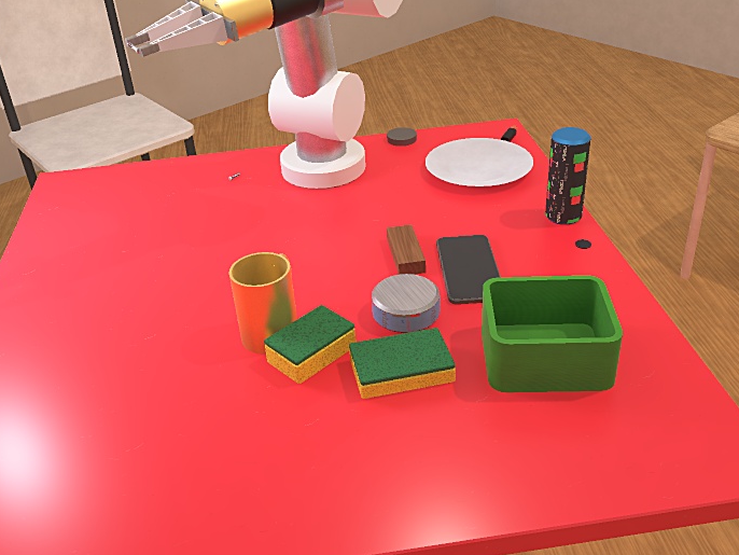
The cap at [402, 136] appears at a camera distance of 1407 mm.
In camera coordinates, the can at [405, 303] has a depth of 960 mm.
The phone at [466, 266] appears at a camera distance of 1065 mm.
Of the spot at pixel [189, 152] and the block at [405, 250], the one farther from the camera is the spot at pixel [189, 152].
